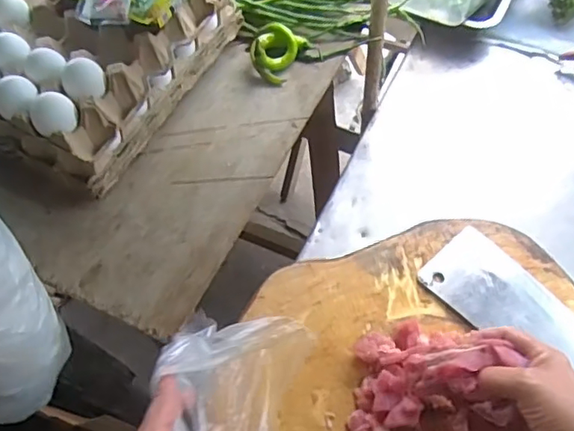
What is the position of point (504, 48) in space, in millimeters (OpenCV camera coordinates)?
(347, -267, 881)

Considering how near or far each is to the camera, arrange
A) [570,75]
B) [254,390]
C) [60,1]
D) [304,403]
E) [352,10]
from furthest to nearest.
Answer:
1. [570,75]
2. [352,10]
3. [60,1]
4. [304,403]
5. [254,390]

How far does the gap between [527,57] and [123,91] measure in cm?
63.0

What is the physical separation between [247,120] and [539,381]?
41.3 centimetres

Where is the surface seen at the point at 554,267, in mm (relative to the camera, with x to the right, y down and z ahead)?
(292, 57, 600)

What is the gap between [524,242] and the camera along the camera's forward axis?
0.613 m

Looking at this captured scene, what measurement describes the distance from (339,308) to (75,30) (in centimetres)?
42.1

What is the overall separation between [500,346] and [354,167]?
38.3 cm

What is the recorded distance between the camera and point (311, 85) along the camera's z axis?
26.69 inches

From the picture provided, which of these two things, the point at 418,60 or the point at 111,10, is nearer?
the point at 111,10

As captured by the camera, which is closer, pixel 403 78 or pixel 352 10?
pixel 352 10

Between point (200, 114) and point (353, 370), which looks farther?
point (200, 114)

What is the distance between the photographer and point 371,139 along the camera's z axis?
82.9cm

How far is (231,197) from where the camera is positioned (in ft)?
1.982

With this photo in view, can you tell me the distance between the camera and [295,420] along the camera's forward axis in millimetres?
524

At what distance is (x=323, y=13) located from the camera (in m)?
0.712

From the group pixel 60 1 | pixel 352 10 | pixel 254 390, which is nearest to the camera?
pixel 254 390

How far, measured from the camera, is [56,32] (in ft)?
2.000

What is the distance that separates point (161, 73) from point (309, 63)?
0.632ft

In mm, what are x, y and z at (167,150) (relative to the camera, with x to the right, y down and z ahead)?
(-140, -75, 642)

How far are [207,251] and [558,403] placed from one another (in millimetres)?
344

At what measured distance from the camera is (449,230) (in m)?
0.625

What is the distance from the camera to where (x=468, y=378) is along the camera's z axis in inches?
17.88
